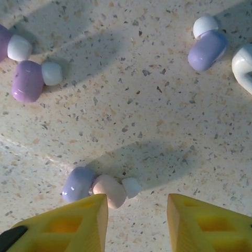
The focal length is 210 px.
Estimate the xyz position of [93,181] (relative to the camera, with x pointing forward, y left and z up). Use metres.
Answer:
(0.119, 0.018, -0.032)

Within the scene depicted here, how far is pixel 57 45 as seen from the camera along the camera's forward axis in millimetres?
112

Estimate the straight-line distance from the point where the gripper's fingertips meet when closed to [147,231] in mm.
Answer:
54

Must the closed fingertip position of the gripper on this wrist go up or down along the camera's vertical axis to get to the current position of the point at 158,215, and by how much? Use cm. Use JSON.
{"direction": "down", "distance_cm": 2.2}

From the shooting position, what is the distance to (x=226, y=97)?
4.66 inches

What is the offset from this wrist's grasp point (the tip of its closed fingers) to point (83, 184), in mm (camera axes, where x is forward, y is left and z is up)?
(23, 29, 3)

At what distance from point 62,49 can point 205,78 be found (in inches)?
3.19

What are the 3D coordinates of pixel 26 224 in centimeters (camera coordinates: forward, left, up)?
(6.6, 3.2, -3.1)

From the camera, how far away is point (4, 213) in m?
0.129

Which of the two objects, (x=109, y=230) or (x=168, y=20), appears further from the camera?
(x=109, y=230)

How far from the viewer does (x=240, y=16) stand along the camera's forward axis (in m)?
0.111

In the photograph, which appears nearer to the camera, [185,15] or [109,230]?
[185,15]

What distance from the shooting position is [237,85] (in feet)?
0.385

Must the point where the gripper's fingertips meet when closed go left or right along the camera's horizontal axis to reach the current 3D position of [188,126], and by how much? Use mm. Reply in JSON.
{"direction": "right", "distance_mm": 32}

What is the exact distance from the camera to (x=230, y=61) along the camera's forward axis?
0.115 m

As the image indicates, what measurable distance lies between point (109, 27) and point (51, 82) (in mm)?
42

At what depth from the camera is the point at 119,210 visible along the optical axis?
130mm

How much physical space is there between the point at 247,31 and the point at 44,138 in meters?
0.131

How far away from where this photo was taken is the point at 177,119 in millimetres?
120

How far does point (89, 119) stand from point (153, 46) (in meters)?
0.054

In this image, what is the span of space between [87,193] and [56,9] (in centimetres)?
10.2

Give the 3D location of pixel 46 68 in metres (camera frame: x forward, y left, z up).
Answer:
(0.104, 0.040, 0.029)

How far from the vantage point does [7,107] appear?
11.8 centimetres
